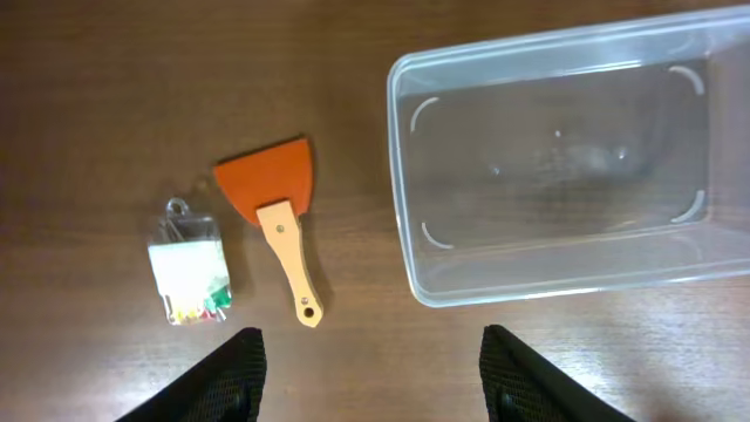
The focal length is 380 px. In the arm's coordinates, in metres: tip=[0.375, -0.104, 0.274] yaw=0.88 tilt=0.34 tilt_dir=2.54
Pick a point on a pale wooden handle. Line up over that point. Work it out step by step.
Pale wooden handle: pixel (279, 223)
Going straight down, the gripper lands at: (384, 212)
Offset right in the image ≈ -0.101 m
Offset up in the image ≈ -0.010 m
Image right, in the arm's axes = (cos(yaw), sin(yaw)) = (cos(0.88), sin(0.88)) = (0.637, 0.771)
Image up, in the arm's axes = (-sin(yaw), cos(yaw)) = (-0.771, 0.637)
Move = offset right × image right + offset up × image up = -0.101 × (0.637, 0.771) + (-0.010) × (-0.771, 0.637) = (-0.057, -0.084) m
Goal = tip + move = (0.375, -0.104) + (-0.057, -0.084) = (0.318, -0.188) m
Length of the move = √((-0.057)² + (-0.084)²) = 0.102 m
Lined up already (within 0.02 m)? 0.102 ≥ 0.02, so no
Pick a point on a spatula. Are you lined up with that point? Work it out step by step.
Spatula: pixel (264, 179)
Going straight down, the gripper lands at: (384, 212)
Offset right in the image ≈ -0.117 m
Offset up in the image ≈ 0.032 m
Image right, in the arm's axes = (cos(yaw), sin(yaw)) = (cos(0.88), sin(0.88)) = (0.637, 0.771)
Image up, in the arm's axes = (-sin(yaw), cos(yaw)) = (-0.771, 0.637)
Move = offset right × image right + offset up × image up = -0.117 × (0.637, 0.771) + 0.032 × (-0.771, 0.637) = (-0.099, -0.070) m
Goal = tip + move = (0.375, -0.104) + (-0.099, -0.070) = (0.276, -0.174) m
Length of the move = √((-0.099)² + (-0.070)²) = 0.121 m
Lined up (within 0.02 m)? 0.121 ≥ 0.02, so no
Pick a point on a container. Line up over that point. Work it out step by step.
Container: pixel (568, 133)
Going straight down, the gripper lands at: (384, 212)
Offset right in the image ≈ 0.175 m
Offset up in the image ≈ 0.080 m
Image right, in the arm's axes = (cos(yaw), sin(yaw)) = (cos(0.88), sin(0.88)) = (0.637, 0.771)
Image up, in the arm's axes = (-sin(yaw), cos(yaw)) = (-0.771, 0.637)
Move = offset right × image right + offset up × image up = 0.175 × (0.637, 0.771) + 0.080 × (-0.771, 0.637) = (0.050, 0.186) m
Goal = tip + move = (0.375, -0.104) + (0.050, 0.186) = (0.425, 0.082) m
Length of the move = √(0.050² + 0.186²) = 0.193 m
Lined up already (within 0.02 m)? 0.193 ≥ 0.02, so no
